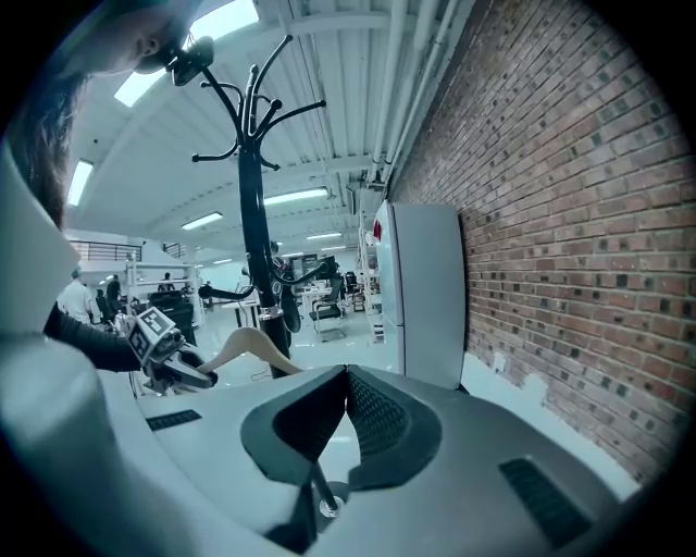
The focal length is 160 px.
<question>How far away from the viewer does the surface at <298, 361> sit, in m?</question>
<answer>Approximately 2.006 m.</answer>
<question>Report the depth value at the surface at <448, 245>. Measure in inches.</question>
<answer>Approximately 41.3 in.</answer>
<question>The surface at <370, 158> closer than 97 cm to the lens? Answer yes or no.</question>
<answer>No.</answer>
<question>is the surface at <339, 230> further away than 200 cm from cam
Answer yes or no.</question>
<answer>Yes.</answer>
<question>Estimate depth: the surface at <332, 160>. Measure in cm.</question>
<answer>Approximately 222.4 cm.</answer>
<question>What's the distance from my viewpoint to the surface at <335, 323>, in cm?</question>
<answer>Approximately 353.2 cm.</answer>
